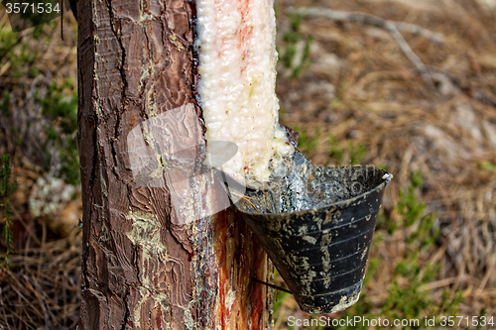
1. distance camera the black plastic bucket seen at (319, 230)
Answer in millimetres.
456mm
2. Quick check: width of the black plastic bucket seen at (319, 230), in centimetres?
13.3cm
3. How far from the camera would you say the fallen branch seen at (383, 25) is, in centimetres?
154.4cm
